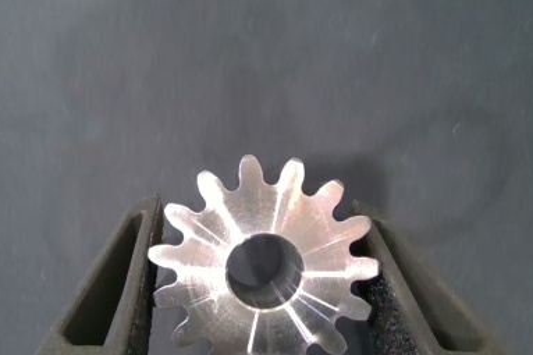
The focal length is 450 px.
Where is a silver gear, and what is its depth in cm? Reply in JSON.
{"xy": [262, 323], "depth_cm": 9.6}
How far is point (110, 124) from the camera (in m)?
0.17
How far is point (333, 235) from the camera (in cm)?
9.7
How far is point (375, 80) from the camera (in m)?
0.15
